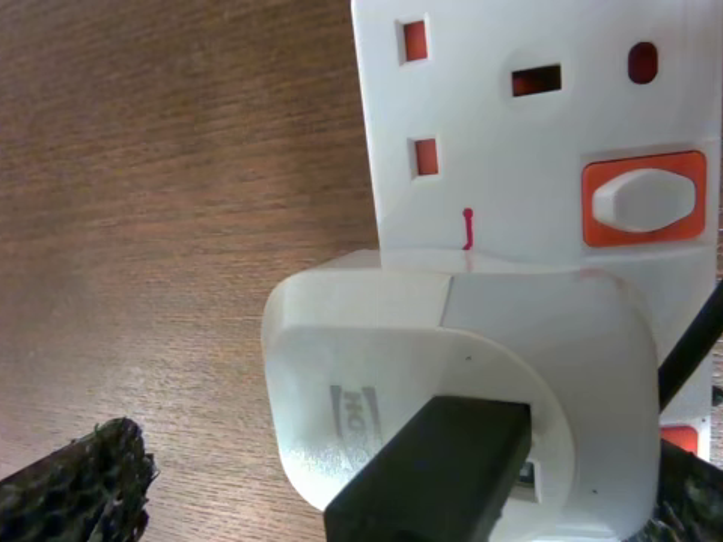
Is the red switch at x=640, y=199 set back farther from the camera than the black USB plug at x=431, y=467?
Yes.
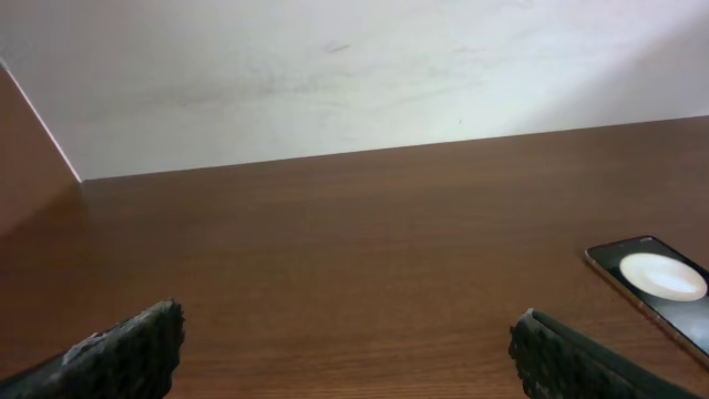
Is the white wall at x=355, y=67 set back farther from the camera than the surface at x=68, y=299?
Yes.
